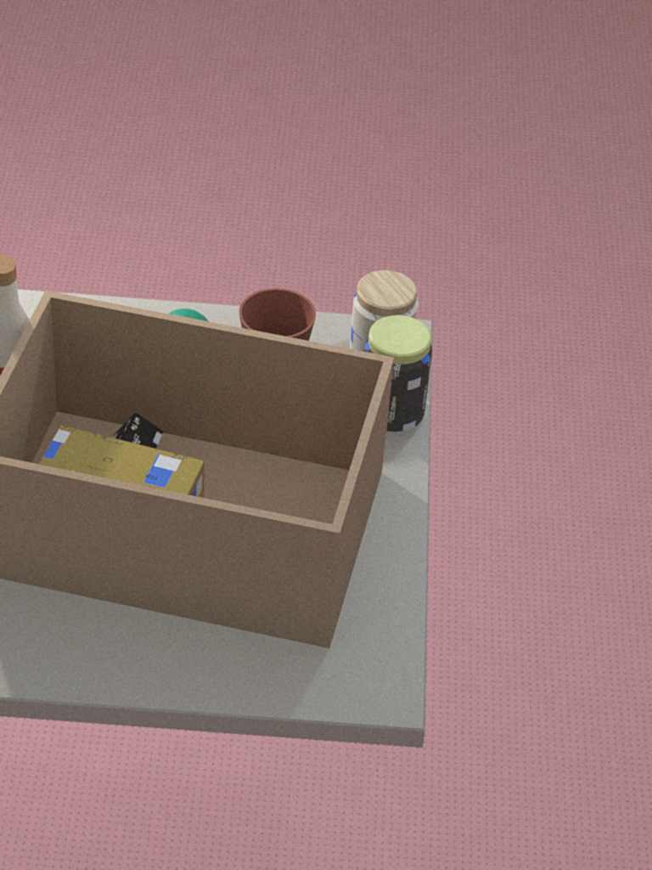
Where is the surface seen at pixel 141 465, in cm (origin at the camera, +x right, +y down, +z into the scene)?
(-18.9, 3.1, 204.0)

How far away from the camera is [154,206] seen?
3.78 m

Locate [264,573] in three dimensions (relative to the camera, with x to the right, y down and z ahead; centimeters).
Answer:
(-6.0, 13.6, 195.9)

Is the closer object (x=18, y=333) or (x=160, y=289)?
(x=18, y=333)

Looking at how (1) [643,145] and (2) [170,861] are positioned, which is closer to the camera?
(2) [170,861]

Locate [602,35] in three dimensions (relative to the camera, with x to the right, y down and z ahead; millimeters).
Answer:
(595, -860, 4301)

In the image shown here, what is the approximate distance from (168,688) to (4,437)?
0.31 m

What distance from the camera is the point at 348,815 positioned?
9.222 feet

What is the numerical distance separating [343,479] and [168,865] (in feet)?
2.65

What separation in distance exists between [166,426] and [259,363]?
15.8cm

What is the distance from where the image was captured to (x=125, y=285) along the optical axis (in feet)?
11.86

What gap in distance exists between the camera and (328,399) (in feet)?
6.98

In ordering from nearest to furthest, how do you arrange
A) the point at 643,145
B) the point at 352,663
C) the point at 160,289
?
the point at 352,663, the point at 160,289, the point at 643,145

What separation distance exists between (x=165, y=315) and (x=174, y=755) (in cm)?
96.2

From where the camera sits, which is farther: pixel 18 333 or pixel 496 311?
pixel 496 311

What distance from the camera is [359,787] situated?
9.339 feet

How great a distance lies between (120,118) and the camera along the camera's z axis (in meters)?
3.98

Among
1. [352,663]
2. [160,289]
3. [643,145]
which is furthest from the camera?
[643,145]

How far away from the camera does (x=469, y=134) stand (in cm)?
401.0

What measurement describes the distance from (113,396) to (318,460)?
23.7 centimetres

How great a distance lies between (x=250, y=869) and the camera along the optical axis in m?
2.74

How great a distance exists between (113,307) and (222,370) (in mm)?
134

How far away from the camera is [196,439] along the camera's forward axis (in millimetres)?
2215
